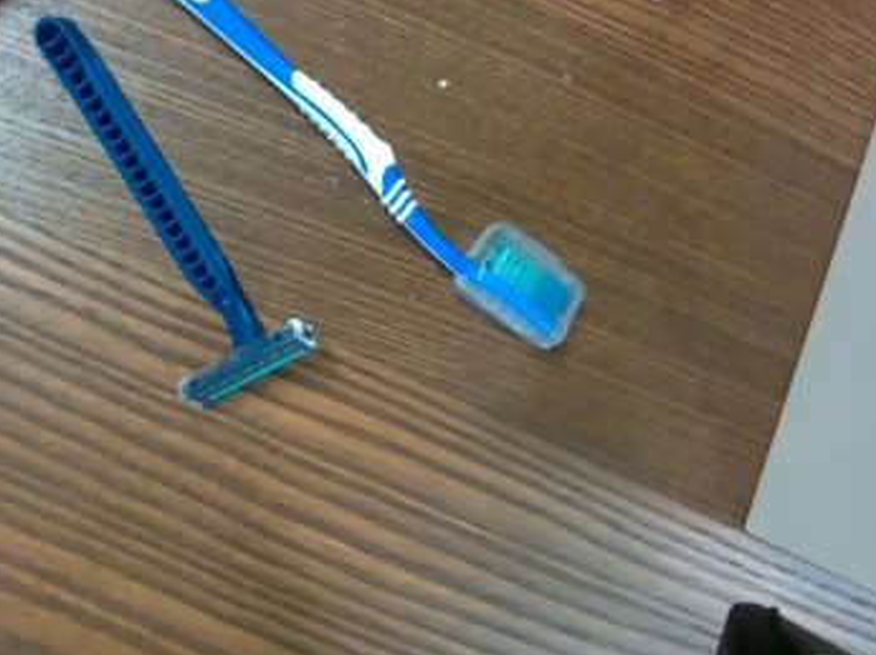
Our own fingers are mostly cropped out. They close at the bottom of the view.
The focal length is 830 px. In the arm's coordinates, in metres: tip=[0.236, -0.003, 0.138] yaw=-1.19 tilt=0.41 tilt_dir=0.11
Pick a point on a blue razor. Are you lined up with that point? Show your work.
Blue razor: pixel (264, 352)
Spot straight below the gripper: (263, 432)
Gap right in the picture ~ -0.001 m
Gap up in the picture ~ 0.025 m
Picture right, in the arm's axes = (cos(yaw), sin(yaw)) = (cos(-1.19), sin(-1.19)) = (0.372, -0.928)
Picture up, in the arm's axes = (-sin(yaw), cos(yaw)) = (0.928, 0.372)
Move = gap right * picture right + gap up * picture up = -0.001 * (0.372, -0.928) + 0.025 * (0.928, 0.372) = (0.023, 0.010) m
Target = tip + move = (0.236, -0.003) + (0.023, 0.010) = (0.259, 0.007) m
Distance to move = sqrt(0.023**2 + 0.010**2) = 0.025 m
Lined up (within 0.02 m)? 0.025 >= 0.02, so no
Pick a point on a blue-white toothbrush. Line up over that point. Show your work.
Blue-white toothbrush: pixel (512, 276)
Spot straight below the gripper: (263, 432)
Gap right in the picture ~ 0.071 m
Gap up in the picture ~ 0.048 m
Picture right, in the arm's axes = (cos(yaw), sin(yaw)) = (cos(-1.19), sin(-1.19)) = (0.372, -0.928)
Picture up, in the arm's axes = (-sin(yaw), cos(yaw)) = (0.928, 0.372)
Move = gap right * picture right + gap up * picture up = 0.071 * (0.372, -0.928) + 0.048 * (0.928, 0.372) = (0.071, -0.048) m
Target = tip + move = (0.236, -0.003) + (0.071, -0.048) = (0.307, -0.051) m
Distance to move = sqrt(0.071**2 + (-0.048)**2) = 0.086 m
Already lined up (within 0.02 m)? 0.086 >= 0.02, so no
